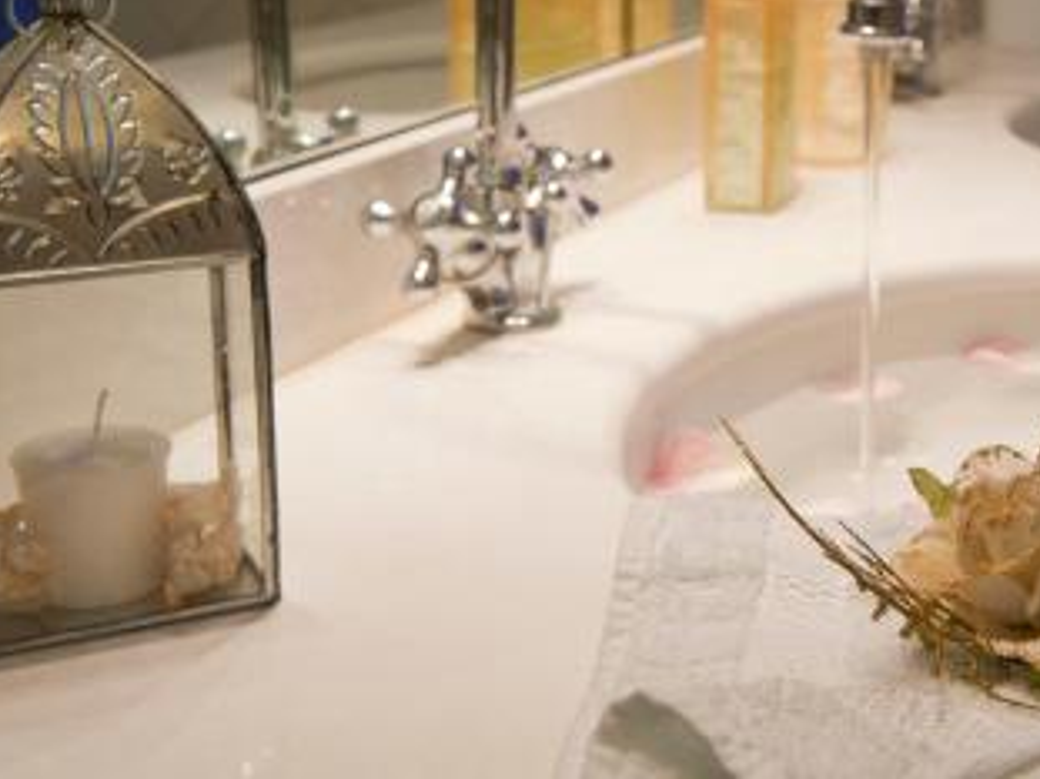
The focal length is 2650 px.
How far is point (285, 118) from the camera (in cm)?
122.7
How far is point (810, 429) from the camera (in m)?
1.361
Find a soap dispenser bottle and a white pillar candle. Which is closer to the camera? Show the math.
Soap dispenser bottle: at (750, 65), depth: about 144.5 cm
White pillar candle: at (98, 513), depth: about 94.8 cm
Depths: 94.8 < 144.5
Closer to the camera: white pillar candle
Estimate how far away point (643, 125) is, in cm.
152.2
